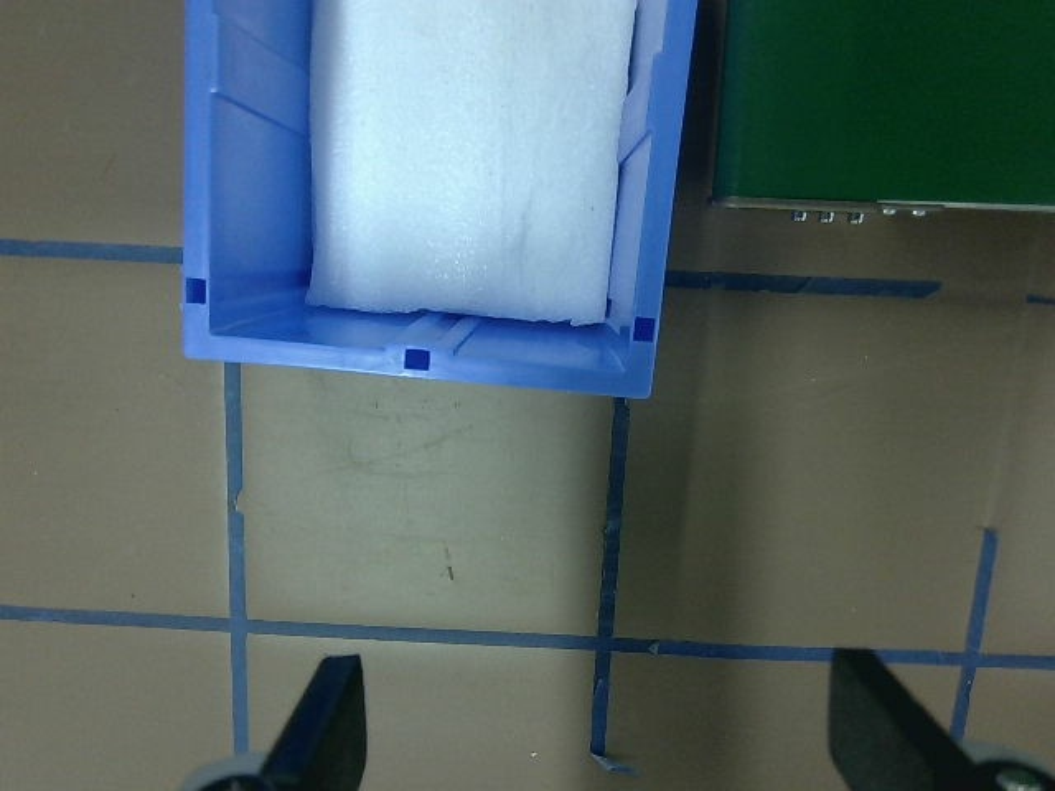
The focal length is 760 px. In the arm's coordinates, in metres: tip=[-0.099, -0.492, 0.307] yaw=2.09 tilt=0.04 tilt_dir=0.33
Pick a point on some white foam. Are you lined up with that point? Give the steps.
White foam: at (467, 116)
Where the gripper would land: (559, 417)
Gap right in the image ≈ -0.046 m
Gap up in the image ≈ 0.170 m
Image right, in the arm's axes = (cos(yaw), sin(yaw)) = (cos(2.09), sin(2.09)) = (-0.496, 0.868)
Image up, in the arm's axes = (-sin(yaw), cos(yaw)) = (-0.868, -0.496)
Move = gap right · image right + gap up · image up = -0.046 · (-0.496, 0.868) + 0.170 · (-0.868, -0.496) = (-0.125, -0.124) m
Goal = tip + move = (-0.099, -0.492) + (-0.125, -0.124) = (-0.224, -0.616) m
Distance to move = √((-0.125)² + (-0.124)²) = 0.176 m
Lined up (within 0.02 m)? 0.176 ≥ 0.02, so no
